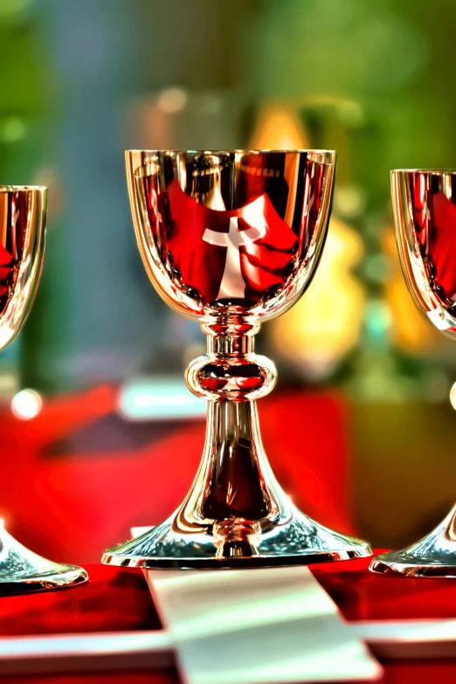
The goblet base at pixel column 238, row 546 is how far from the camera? 71.6 centimetres
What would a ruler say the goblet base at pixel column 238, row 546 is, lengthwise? 11.2 centimetres
